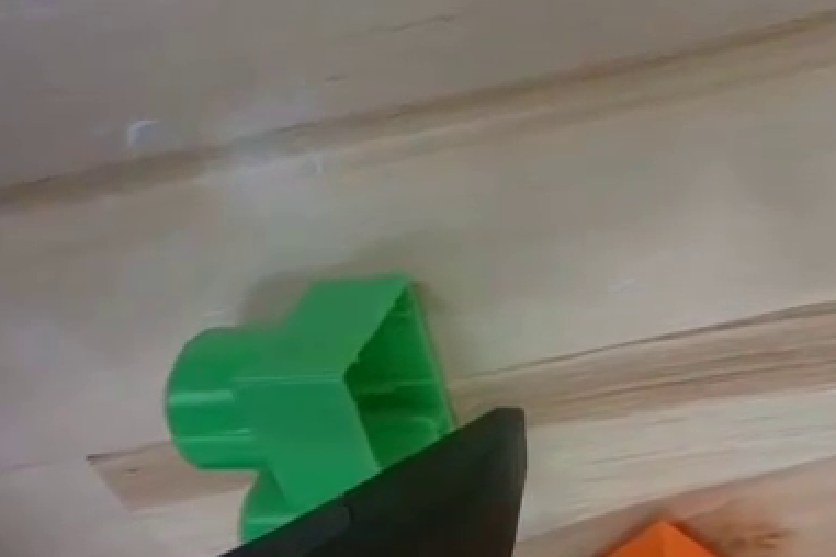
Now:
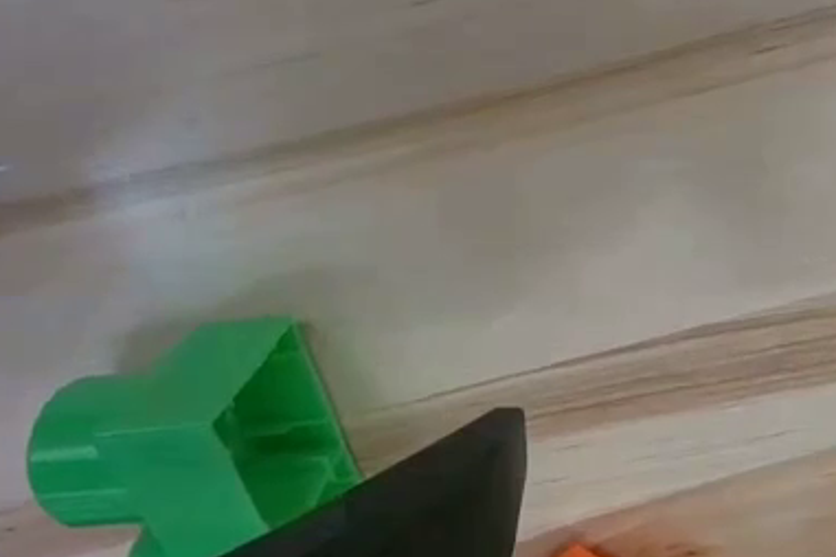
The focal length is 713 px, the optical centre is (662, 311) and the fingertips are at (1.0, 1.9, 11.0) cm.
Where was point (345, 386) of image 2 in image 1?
[451, 349]
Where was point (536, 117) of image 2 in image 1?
[652, 87]
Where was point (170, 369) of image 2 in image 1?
[295, 321]
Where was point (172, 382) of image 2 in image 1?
[299, 334]
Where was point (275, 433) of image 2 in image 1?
[381, 391]
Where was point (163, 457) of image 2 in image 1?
[292, 404]
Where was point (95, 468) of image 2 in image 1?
[229, 412]
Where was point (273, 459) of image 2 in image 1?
[376, 417]
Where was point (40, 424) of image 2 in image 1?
[176, 369]
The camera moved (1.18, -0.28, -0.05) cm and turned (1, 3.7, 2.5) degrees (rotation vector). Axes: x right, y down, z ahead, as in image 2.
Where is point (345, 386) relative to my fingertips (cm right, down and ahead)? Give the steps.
Match in image 1: (451, 349)
Lens distortion: small
With the camera's turn undone = (451, 349) rotated by (-1, -3.7, -2.5) degrees = (402, 373)
Parallax in x = 402 - 345 = 57 px
Pixels from centre = 402 - 662 = -260 px
Depth = (focal length * move right - pixels from centre * move ahead) / parallax = (713 * 1.18 - (-260) * (-0.05)) / 57 = (841.34 - 13) / 57 = 828.34 / 57 = 14.5 cm
Right of the camera = (x - centre x) * depth / focal length = (345 - 662) * 14.5 / 713 = -6.4 cm
Down from the camera = (y - centre y) * depth / focal length = (386 - 311) * 14.5 / 713 = 1.5 cm
Offset = (right, down, depth) - fingertips = (-6.4, 1.5, 14.5) - (1.0, 1.9, 11.0) = (-7.4, -0.4, 3.5) cm
Between the fingers? no
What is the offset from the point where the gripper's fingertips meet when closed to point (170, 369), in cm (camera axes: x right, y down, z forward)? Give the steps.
Match in image 1: (295, 321)
Lens distortion: small
With the camera's turn undone = (295, 321) rotated by (-1, -3.7, -2.5) degrees = (236, 352)
Parallax in x = 236 - 170 = 66 px
Pixels from centre = 236 - 662 = -426 px
Depth = (focal length * move right - pixels from centre * move ahead) / parallax = (713 * 1.18 - (-426) * (-0.05)) / 66 = (841.34 - 21.3) / 66 = 820.04 / 66 = 12.4 cm
Right of the camera = (x - centre x) * depth / focal length = (170 - 662) * 12.4 / 713 = -8.6 cm
Down from the camera = (y - centre y) * depth / focal length = (369 - 311) * 12.4 / 713 = 1.0 cm
Offset = (right, down, depth) - fingertips = (-8.6, 1.0, 12.4) - (1.0, 1.9, 11.0) = (-9.6, -0.9, 1.4) cm
Between the fingers? no
